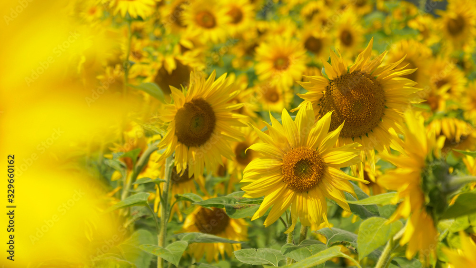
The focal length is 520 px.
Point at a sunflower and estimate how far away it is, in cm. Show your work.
Pixel: (412, 184)
Opposite edges: (410, 110), (421, 259)
Span in the image = √((421 − 410)² + (259 − 110)²) = 149 px
Actual span ≈ 18.2 cm
Distance = focal length × actual span / span in the image = 520 × 18.2 / 149 = 63.5 cm
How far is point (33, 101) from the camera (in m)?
0.48
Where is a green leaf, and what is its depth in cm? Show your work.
Pixel: (233, 204)
Opposite edges: (193, 203), (259, 206)
Span in the image = √((259 − 193)² + (206 − 203)²) = 66 px
Actual span ≈ 11.4 cm
Distance = focal length × actual span / span in the image = 520 × 11.4 / 66 = 89.8 cm
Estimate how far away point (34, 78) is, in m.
0.49
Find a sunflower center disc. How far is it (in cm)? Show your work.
Pixel: (353, 104)
Opposite edges: (349, 137), (358, 72)
Span in the image = √((358 − 349)² + (137 − 72)²) = 66 px
Actual span ≈ 11.6 cm
Distance = focal length × actual span / span in the image = 520 × 11.6 / 66 = 91.4 cm
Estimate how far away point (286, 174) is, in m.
0.85
